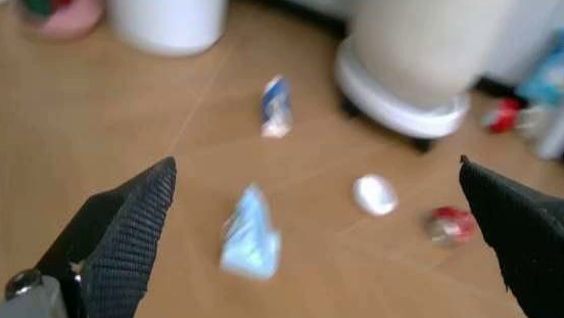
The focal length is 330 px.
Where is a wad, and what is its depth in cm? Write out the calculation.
Pixel: (251, 235)
Endpoints: (226, 226), (280, 236)
Span in pixels = sqrt((280 - 226)^2 + (236 - 226)^2) = 55 px
Real span: about 10.8 cm
Depth = focal length * real span / span in pixels = 330 * 10.8 / 55 = 64.8 cm
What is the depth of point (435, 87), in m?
0.832
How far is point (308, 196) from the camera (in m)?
0.748
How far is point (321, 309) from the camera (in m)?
0.584
